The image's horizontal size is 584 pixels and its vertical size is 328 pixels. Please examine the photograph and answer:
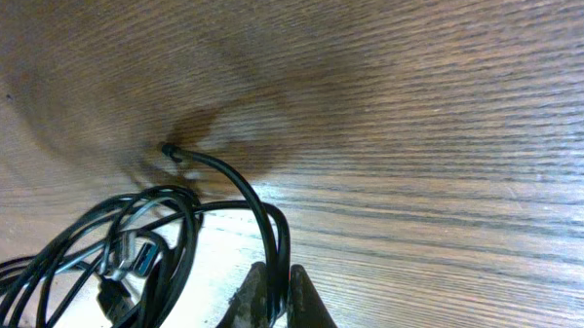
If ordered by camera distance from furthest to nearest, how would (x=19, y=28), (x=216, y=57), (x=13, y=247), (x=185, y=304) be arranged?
1. (x=13, y=247)
2. (x=185, y=304)
3. (x=19, y=28)
4. (x=216, y=57)

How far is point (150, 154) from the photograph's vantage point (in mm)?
164

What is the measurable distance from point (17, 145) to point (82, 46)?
0.516ft

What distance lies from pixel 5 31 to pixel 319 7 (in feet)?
0.625

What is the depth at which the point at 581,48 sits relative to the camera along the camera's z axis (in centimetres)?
7.1

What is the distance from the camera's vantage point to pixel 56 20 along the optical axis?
148 mm

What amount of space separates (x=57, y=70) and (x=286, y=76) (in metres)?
0.142

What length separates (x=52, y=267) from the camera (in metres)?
0.157

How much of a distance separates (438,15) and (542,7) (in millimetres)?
21

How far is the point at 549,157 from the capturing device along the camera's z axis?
0.084 m

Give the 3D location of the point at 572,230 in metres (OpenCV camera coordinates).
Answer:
(0.078, 0.018, 0.090)

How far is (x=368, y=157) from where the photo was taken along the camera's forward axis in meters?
0.108

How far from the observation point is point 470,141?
0.090 m

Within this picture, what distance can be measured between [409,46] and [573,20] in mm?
33

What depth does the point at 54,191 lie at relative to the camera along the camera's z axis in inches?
9.88

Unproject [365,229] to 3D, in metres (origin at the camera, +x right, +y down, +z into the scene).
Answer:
(0.028, 0.025, 0.123)

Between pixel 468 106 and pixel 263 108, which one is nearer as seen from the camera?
pixel 468 106

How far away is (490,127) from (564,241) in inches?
1.62

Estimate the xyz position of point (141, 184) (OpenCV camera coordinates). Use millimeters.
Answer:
(-88, 12, 183)

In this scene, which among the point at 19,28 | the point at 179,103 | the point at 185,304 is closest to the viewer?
the point at 179,103

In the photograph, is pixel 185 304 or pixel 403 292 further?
pixel 185 304

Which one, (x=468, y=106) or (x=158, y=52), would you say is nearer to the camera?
(x=468, y=106)

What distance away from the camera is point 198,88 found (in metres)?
0.127
